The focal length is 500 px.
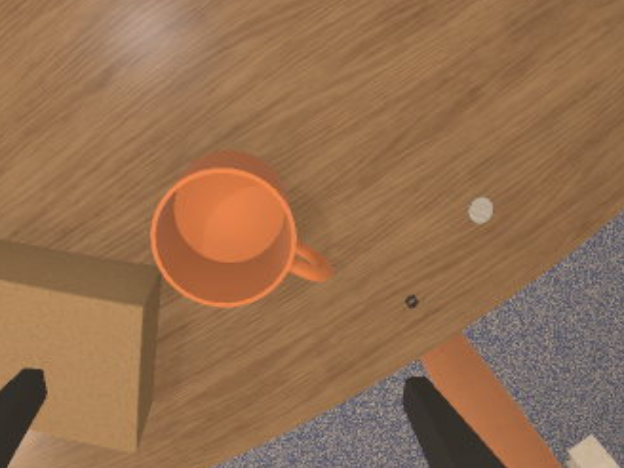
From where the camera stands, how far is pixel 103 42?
33.3cm

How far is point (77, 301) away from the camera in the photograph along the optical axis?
0.311 meters

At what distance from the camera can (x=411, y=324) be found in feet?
1.407

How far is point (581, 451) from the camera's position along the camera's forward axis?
67.52 inches

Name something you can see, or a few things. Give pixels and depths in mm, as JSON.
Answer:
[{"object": "box", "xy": [35, 322], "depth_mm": 313}, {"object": "mug", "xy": [229, 233], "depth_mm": 383}, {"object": "coin", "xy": [480, 210], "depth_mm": 403}]

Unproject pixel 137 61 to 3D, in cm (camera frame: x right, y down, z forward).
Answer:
(-12.8, -12.8, 34.0)

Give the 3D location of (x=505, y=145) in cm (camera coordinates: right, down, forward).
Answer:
(16.1, -7.0, 39.1)

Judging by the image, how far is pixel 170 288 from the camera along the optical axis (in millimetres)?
395

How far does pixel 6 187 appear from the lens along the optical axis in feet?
1.165

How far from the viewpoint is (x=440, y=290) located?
16.62 inches

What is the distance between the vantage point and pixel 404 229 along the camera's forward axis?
0.402 meters
